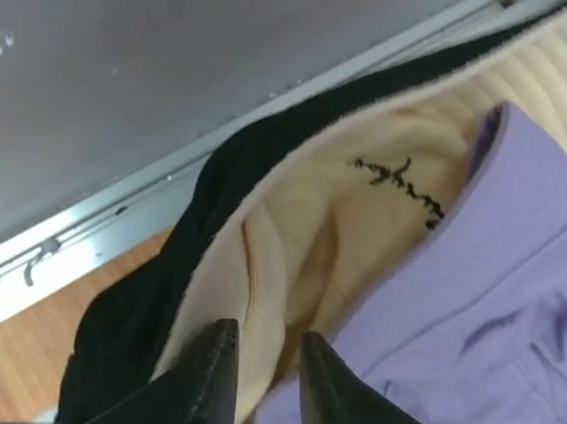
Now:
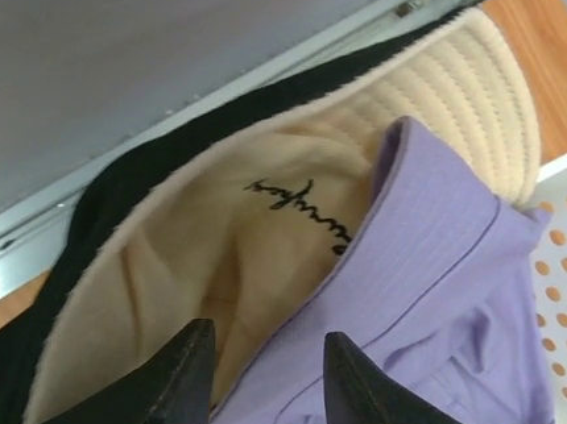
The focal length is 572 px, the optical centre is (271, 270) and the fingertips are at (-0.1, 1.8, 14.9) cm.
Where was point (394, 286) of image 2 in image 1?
[482, 261]
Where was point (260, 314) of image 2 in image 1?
[353, 279]
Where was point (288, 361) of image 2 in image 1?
[373, 328]
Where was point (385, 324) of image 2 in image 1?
[468, 295]
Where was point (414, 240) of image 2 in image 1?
[505, 219]
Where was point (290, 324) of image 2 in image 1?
[378, 292]
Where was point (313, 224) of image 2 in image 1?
[409, 200]
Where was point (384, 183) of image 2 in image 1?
[480, 165]
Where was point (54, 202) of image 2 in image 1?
[164, 174]
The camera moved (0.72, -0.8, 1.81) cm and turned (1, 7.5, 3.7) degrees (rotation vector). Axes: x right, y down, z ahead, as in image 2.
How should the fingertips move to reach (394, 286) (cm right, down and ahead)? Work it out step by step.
In image 1: (482, 261)
Lens distortion: small
Without the rotation = (482, 261) rotated by (-1, -7.5, -3.7) degrees = (400, 260)
Shift in y = 260 - 286 = -26 px
Pixels from centre = 260 - 270 = -10 px
Depth = (focal length * move down - pixels from centre * move ahead) / shift = (572 * (-0.8) - (-10) * 1.81) / (-26) = (-457.6 - (-18.1)) / (-26) = -439.5 / (-26) = 16.9 cm
Right of the camera = (x - centre x) * depth / focal length = (394 - 271) * 16.9 / 572 = 3.6 cm
Down from the camera = (y - centre y) * depth / focal length = (286 - 270) * 16.9 / 572 = 0.5 cm
From the fingertips = (right, down, depth) - fingertips = (3.6, 0.5, 16.9) - (-0.1, 1.8, 14.9) = (3.7, -1.3, 2.0) cm
Would the fingertips close on that exact spot? no
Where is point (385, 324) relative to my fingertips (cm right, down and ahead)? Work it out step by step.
In image 1: (468, 295)
Lens distortion: small
Without the rotation = (468, 295) rotated by (-1, -7.5, -3.7) degrees = (389, 294)
Shift in y = 294 - 324 = -30 px
Pixels from centre = 294 - 270 = 24 px
Depth = (focal length * move down - pixels from centre * move ahead) / shift = (572 * (-0.8) - 24 * 1.81) / (-30) = (-457.6 - 43.44) / (-30) = -501.04 / (-30) = 16.7 cm
Right of the camera = (x - centre x) * depth / focal length = (385 - 271) * 16.7 / 572 = 3.3 cm
Down from the camera = (y - centre y) * depth / focal length = (324 - 270) * 16.7 / 572 = 1.6 cm
From the fingertips = (right, down, depth) - fingertips = (3.3, 1.6, 16.7) - (-0.1, 1.8, 14.9) = (3.4, -0.2, 1.8) cm
Would the fingertips close on that exact spot? maybe
